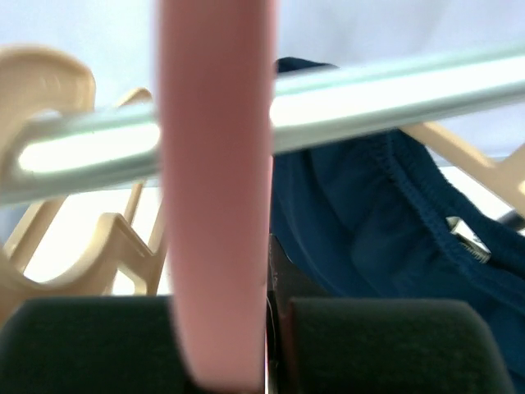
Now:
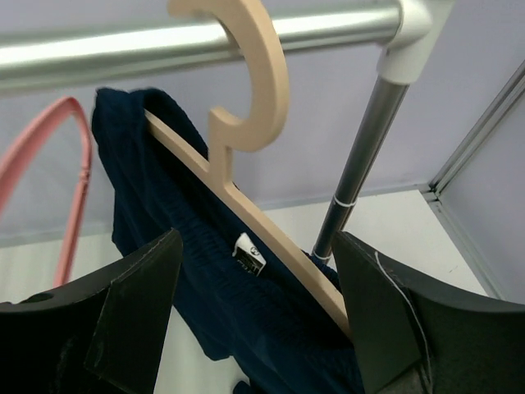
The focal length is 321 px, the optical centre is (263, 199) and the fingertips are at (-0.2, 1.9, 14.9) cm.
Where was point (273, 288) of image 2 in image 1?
[512, 277]
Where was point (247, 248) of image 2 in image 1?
[468, 235]
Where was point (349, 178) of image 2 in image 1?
out of view
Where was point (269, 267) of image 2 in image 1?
[495, 256]
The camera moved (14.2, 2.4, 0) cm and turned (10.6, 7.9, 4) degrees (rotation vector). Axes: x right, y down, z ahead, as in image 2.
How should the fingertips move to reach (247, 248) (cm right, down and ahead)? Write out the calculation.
Same point in image 1: (468, 235)
Lens distortion: small
Without the rotation = (468, 235) rotated by (-10.6, -7.9, -4) degrees = (420, 279)
Disparity in x = 420 - 247 = 173 px
Pixels from centre = 420 - 263 = 157 px
Depth = (focal length · move right - pixels from centre · move ahead) / disparity = (321 · 14.2 - 157 · 0) / 173 = (4558.2 - 0) / 173 = 4558.2 / 173 = 26.3 cm
Right of the camera = (x - centre x) · depth / focal length = (247 - 263) · 26.3 / 321 = -1.3 cm
Down from the camera = (y - centre y) · depth / focal length = (248 - 199) · 26.3 / 321 = 4.0 cm
Offset = (right, down, depth) - fingertips = (-1.3, 4.0, 26.3) - (-0.2, 1.9, 14.9) = (-1.1, 2.1, 11.4) cm
If I closed now, would that point be between the fingertips? no
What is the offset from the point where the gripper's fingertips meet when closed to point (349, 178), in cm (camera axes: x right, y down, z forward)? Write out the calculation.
Same point in image 1: out of view, so can't triangulate
Depth by eye ≈ 26.2 cm
Right of the camera = (x - centre x) · depth / focal length = (349 - 263) · 26.2 / 321 = 7.0 cm
Down from the camera = (y - centre y) · depth / focal length = (178 - 199) · 26.2 / 321 = -1.7 cm
Offset = (right, down, depth) - fingertips = (7.0, -1.7, 26.2) - (-0.2, 1.9, 14.9) = (7.2, -3.6, 11.3) cm
If I closed now, would that point be between the fingertips? no
